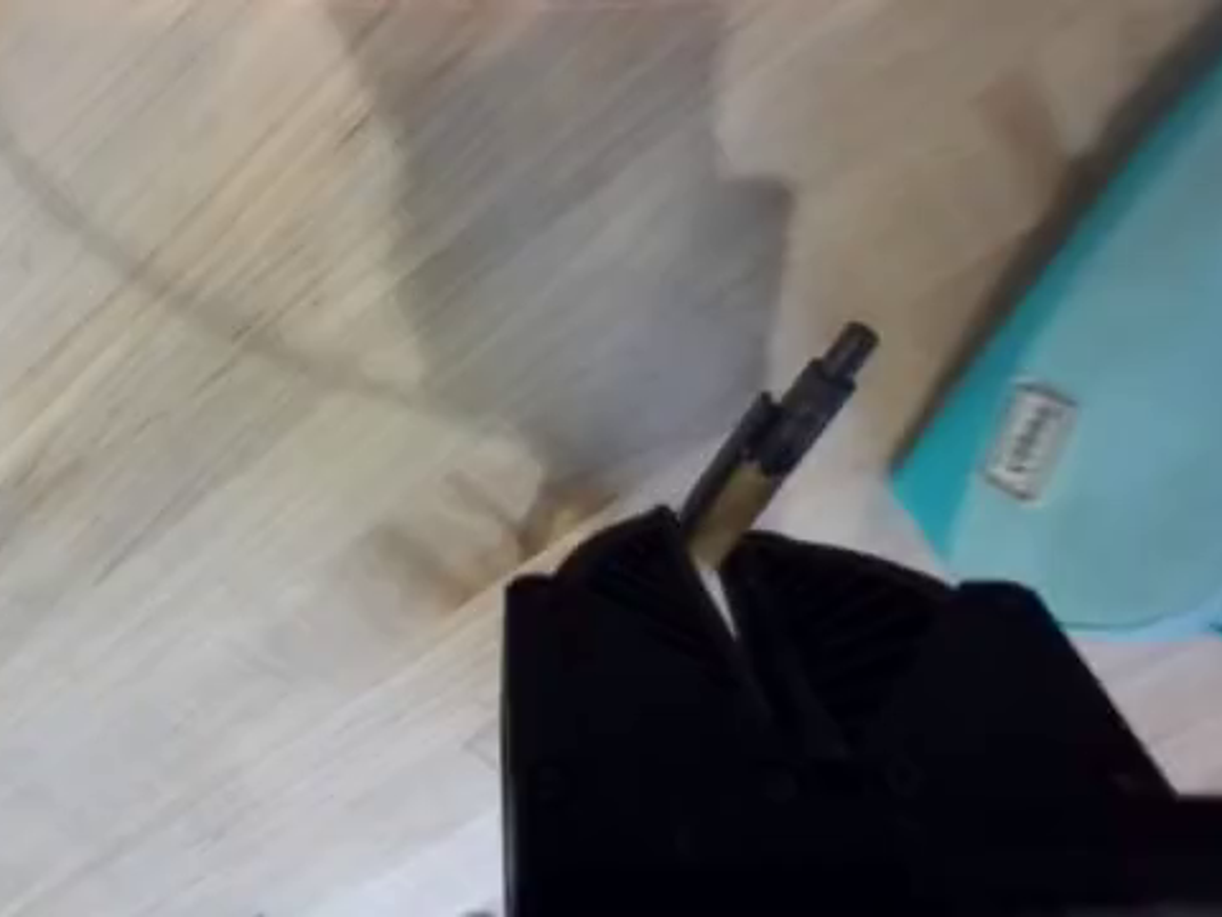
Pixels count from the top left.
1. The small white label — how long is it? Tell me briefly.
Roughly 3.3 cm at its longest.
